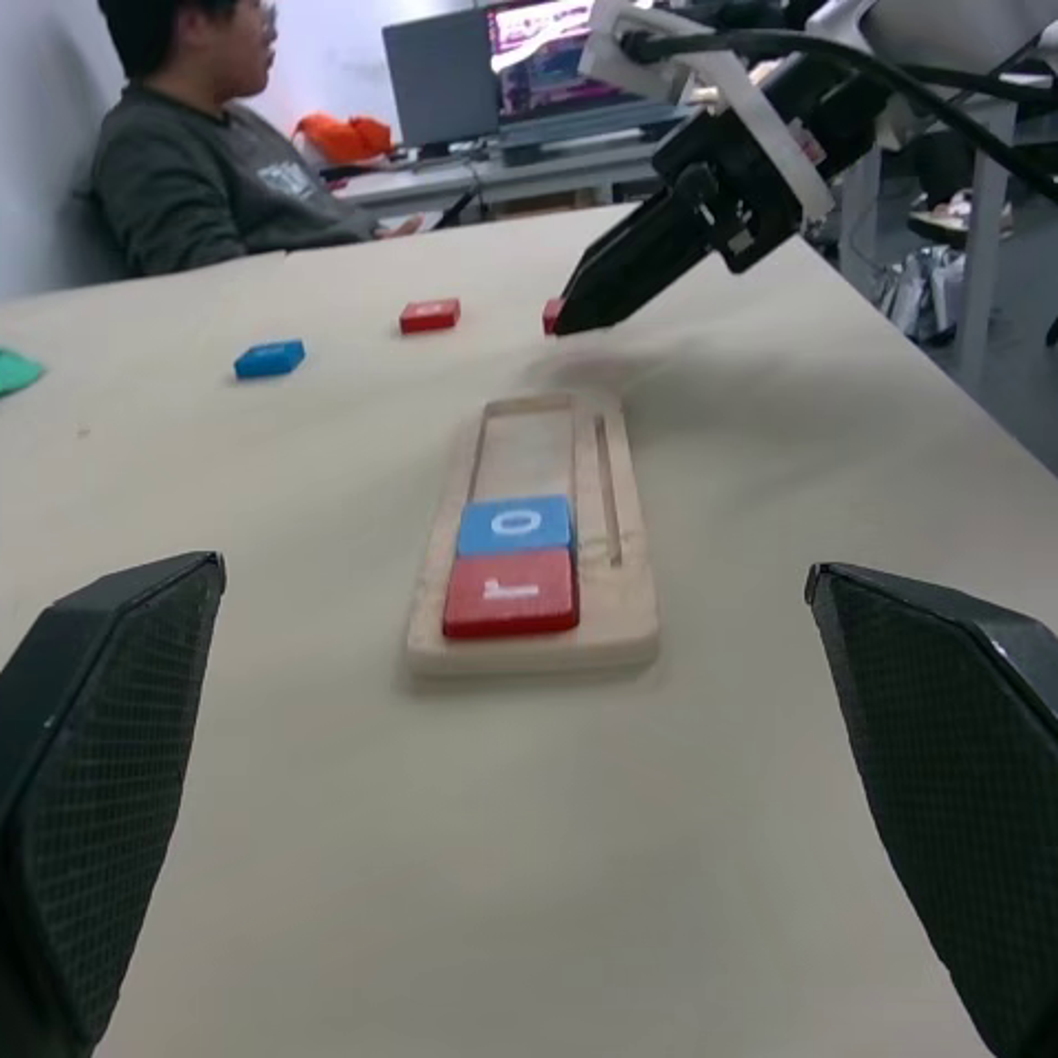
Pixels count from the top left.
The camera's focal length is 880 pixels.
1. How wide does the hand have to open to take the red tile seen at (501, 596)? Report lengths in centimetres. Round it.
Approximately 3 cm.
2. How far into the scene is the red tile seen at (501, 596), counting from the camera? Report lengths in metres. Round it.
Approximately 0.21 m.
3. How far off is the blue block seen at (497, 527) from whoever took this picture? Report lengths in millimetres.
Approximately 233 mm.
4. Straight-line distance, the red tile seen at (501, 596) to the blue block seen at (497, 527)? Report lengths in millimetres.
Approximately 32 mm.
